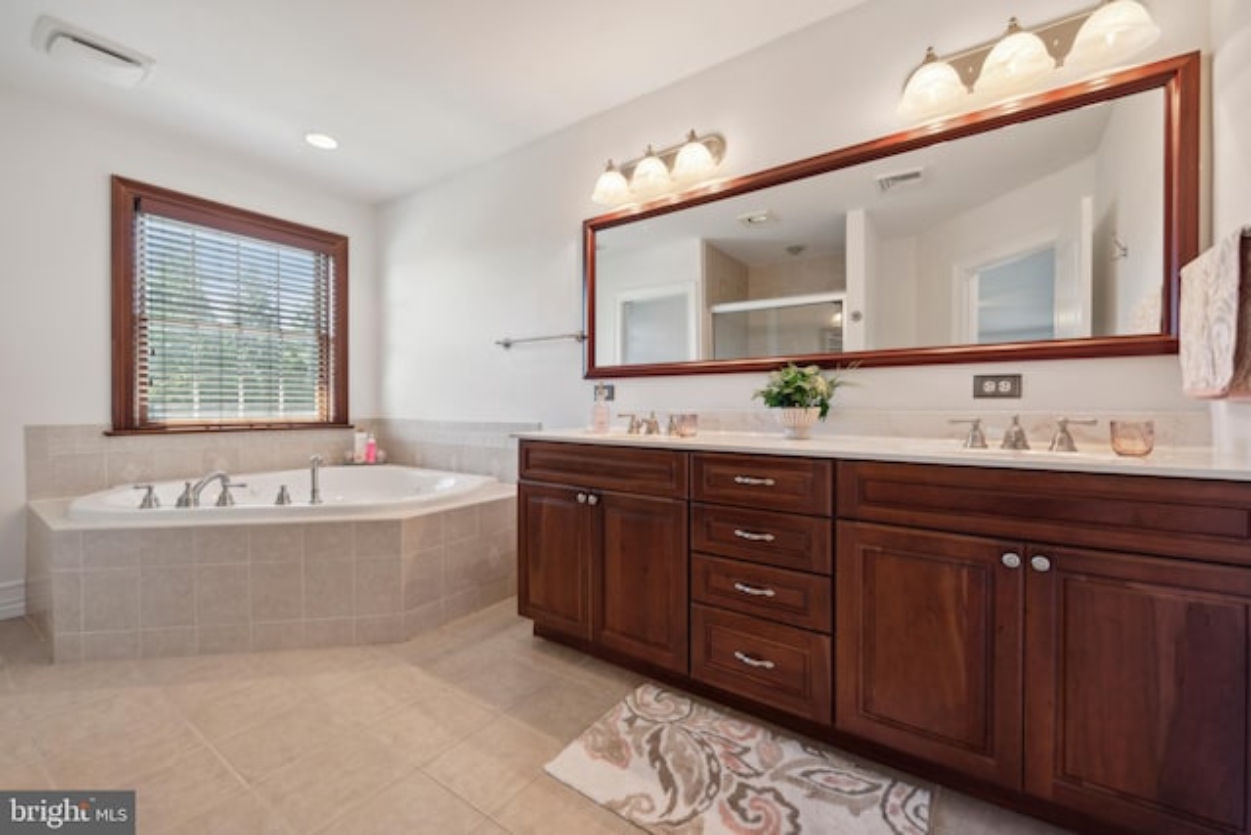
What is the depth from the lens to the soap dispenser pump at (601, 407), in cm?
232.8
